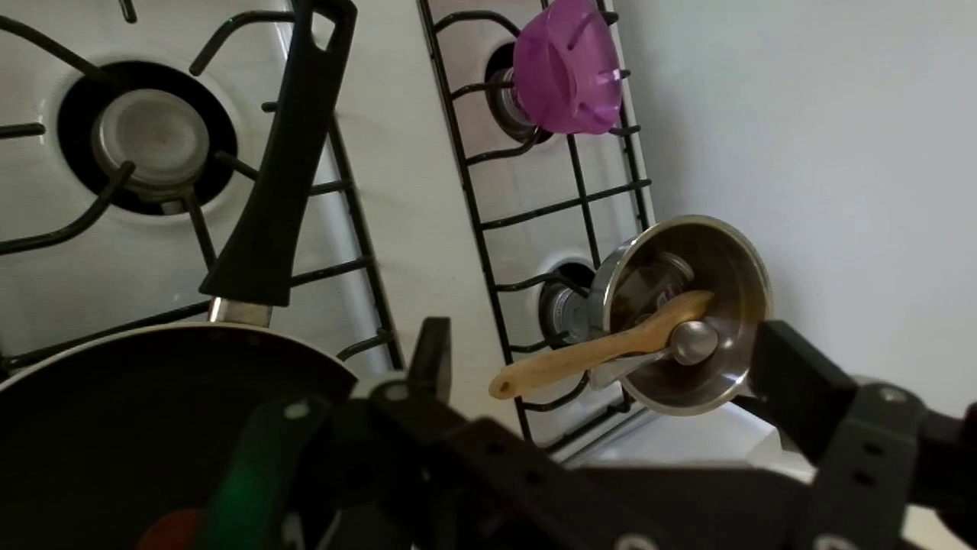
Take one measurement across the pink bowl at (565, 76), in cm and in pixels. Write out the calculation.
Real size ≈ 10.0 cm
Opposite edges: (511, 67), (618, 67)
Apparent size = 618 − 511 = 107 px
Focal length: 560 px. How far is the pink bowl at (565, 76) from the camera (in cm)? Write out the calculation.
Distance from the camera = focal length × real size / apparent size = 560 × 10.0 / 107 = 52.3 cm
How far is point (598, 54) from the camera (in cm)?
51.0
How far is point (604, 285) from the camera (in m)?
0.48
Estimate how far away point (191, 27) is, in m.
0.39
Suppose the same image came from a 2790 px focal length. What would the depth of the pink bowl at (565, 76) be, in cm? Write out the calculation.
Distance from the camera = focal length × real size / apparent size = 2790 × 10.0 / 107 = 260.7 cm
